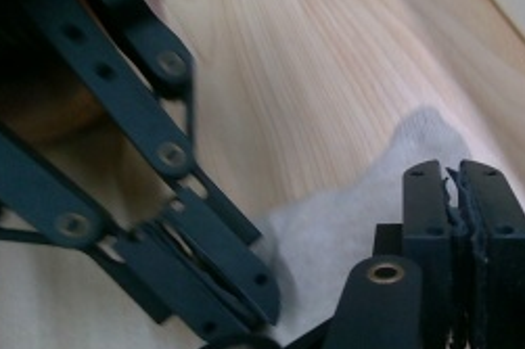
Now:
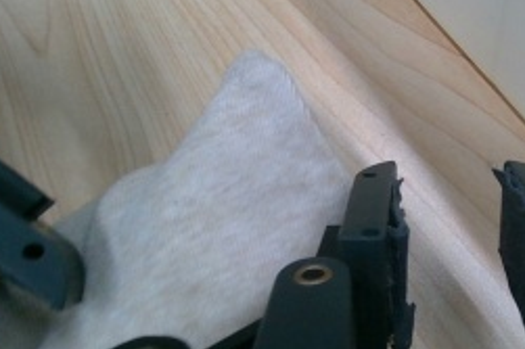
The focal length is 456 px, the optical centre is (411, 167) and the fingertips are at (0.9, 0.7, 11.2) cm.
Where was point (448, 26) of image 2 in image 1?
out of view
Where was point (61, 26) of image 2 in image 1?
[224, 41]
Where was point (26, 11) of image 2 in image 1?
[195, 26]
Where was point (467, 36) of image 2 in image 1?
out of view
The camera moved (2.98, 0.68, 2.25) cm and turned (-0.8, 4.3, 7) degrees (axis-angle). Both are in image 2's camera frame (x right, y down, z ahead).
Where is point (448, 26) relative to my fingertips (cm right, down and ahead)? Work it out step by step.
In image 1: out of view, so can't triangulate
Depth by eye: about 16.8 cm
Right of the camera = (x - centre x) * depth / focal length = (448 - 411) * 16.8 / 456 = 1.4 cm
Down from the camera = (y - centre y) * depth / focal length = (26 - 167) * 16.8 / 456 = -5.2 cm
From the fingertips = (right, down, depth) - fingertips = (1.4, -5.2, 16.8) - (0.9, 0.7, 11.2) = (0.5, -5.9, 5.6) cm
Between the fingers? no
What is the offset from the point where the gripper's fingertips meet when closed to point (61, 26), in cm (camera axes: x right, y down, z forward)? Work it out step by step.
In image 1: (224, 41)
Lens distortion: small
Corrected for the turn = (224, 41) rotated by (0.8, -4.3, -7) degrees = (167, 56)
Parallax in x = 167 - 61 = 106 px
Pixels from centre = 167 - 411 = -244 px
Depth = (focal length * move right - pixels from centre * move ahead) / parallax = (456 * 2.98 - (-244) * 2.25) / 106 = (1358.88 - (-549)) / 106 = 1907.88 / 106 = 18.0 cm
Right of the camera: about -14.0 cm
Down from the camera: about -5.6 cm
From the fingertips = (right, down, depth) - fingertips = (-14.0, -5.6, 18.0) - (0.9, 0.7, 11.2) = (-14.9, -6.3, 6.8) cm
Between the fingers? no
